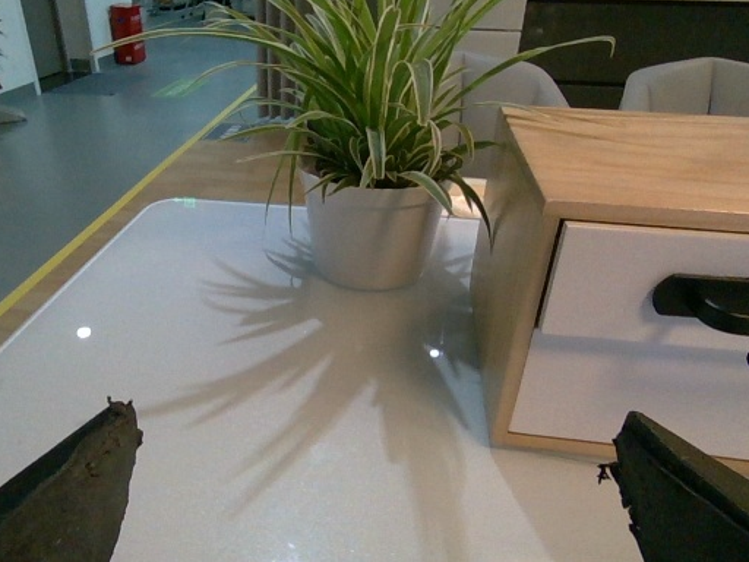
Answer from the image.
The sideways correction needed to align the end effector with the drawer at pixel (609, 267) is 17.0 cm right.
The drawer at pixel (609, 267) lies at roughly 35.6 cm from the camera.
